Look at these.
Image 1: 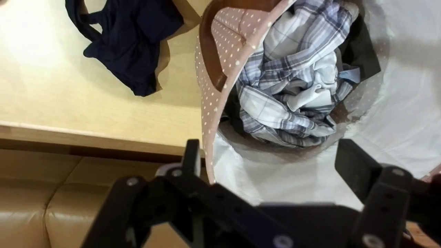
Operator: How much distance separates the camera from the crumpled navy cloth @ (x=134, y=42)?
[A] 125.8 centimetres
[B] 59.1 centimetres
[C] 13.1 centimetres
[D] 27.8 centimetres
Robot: B
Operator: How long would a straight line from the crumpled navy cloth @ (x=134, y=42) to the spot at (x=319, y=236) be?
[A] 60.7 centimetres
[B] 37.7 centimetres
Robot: A
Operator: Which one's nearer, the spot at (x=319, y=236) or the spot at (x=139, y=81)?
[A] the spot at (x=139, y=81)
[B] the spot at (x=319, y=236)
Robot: B
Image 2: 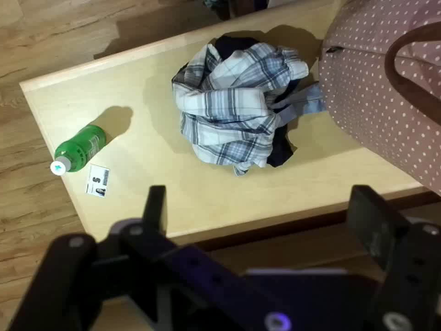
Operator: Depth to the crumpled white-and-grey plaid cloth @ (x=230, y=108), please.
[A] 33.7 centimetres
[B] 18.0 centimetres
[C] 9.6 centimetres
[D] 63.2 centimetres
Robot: D
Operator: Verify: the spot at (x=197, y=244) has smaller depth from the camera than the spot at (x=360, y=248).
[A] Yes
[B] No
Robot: B
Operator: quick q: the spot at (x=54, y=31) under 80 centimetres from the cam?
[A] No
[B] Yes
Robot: A
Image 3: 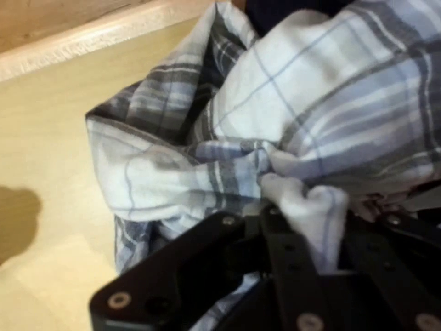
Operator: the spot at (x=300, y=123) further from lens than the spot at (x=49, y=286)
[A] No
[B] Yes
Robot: A
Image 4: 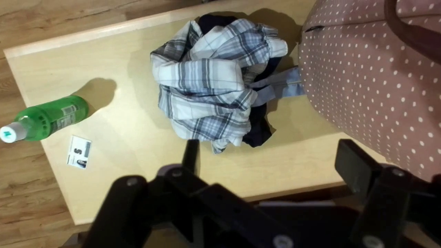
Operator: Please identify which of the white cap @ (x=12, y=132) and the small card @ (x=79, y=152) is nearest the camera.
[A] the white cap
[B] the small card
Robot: A
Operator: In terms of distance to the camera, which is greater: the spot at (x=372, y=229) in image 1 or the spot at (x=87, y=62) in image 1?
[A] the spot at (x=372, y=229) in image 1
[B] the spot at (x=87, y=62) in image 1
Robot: B
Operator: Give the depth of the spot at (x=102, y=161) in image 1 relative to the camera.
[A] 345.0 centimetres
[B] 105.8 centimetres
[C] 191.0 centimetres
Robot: B
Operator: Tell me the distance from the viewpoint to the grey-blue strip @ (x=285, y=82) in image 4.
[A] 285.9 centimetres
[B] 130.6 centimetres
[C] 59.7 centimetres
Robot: C
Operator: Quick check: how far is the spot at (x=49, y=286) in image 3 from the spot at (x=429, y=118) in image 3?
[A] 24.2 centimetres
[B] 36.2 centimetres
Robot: B
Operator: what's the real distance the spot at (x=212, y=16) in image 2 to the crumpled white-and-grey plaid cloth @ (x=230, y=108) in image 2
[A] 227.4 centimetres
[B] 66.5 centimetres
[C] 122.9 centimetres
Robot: B
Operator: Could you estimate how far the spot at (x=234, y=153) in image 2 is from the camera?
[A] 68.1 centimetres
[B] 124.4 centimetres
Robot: A
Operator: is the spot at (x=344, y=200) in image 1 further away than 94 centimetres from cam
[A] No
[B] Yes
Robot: A
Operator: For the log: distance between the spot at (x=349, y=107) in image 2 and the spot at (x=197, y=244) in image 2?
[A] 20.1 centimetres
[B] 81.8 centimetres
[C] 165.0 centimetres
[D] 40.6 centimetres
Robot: B
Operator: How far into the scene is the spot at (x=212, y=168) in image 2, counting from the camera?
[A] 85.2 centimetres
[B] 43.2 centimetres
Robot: A
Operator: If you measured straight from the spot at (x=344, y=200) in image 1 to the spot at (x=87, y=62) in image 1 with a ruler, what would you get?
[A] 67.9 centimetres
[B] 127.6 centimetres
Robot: A
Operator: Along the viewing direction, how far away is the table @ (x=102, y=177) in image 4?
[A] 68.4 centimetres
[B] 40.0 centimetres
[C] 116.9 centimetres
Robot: A
